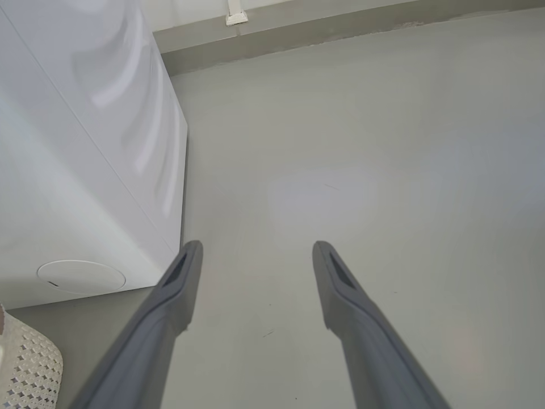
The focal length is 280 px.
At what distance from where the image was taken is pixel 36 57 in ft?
0.63

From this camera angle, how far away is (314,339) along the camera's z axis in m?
0.35

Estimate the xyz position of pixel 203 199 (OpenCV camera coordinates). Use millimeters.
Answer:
(-129, -9, 516)

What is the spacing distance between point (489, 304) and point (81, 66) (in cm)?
52.6

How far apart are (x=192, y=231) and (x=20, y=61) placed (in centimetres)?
33.6

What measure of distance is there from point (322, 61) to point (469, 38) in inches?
15.09

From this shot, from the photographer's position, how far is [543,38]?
702mm

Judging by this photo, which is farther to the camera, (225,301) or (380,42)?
(380,42)

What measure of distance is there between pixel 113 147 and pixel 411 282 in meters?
0.40

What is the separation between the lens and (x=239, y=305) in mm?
386

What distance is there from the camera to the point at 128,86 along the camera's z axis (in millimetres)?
349

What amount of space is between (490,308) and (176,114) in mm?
600

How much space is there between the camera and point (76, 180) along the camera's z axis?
226 millimetres

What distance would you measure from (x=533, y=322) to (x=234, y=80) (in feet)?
2.54

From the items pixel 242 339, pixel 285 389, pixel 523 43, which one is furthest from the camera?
pixel 523 43

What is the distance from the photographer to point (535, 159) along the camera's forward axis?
47.4 centimetres

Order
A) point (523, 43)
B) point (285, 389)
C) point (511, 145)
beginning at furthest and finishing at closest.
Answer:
point (523, 43) → point (511, 145) → point (285, 389)

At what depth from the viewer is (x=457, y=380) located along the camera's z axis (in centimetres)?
30.7

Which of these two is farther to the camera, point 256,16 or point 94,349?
point 256,16

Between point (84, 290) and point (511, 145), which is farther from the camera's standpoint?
point (511, 145)

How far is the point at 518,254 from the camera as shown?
1.256 ft

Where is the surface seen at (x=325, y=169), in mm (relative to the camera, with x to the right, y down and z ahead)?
(98, -65, 523)

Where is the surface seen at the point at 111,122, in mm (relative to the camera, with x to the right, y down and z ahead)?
(-179, -92, 294)
